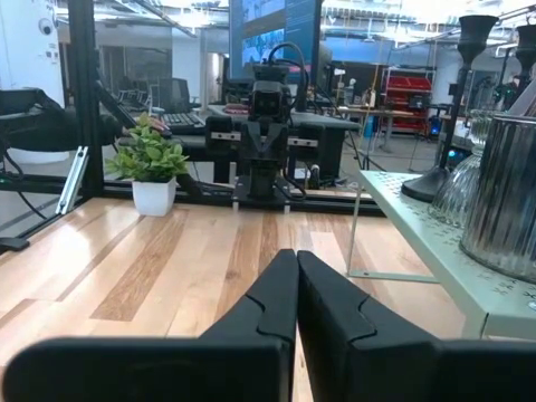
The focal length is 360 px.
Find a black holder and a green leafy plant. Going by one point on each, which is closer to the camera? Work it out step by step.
Black holder: at (421, 188), depth ≈ 36.5 cm
Green leafy plant: at (147, 161), depth ≈ 63.3 cm
Compare the depths: 36.5 < 63.3
Answer: black holder
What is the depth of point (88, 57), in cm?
68.5
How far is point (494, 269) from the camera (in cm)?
21.5
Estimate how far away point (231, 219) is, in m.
0.706
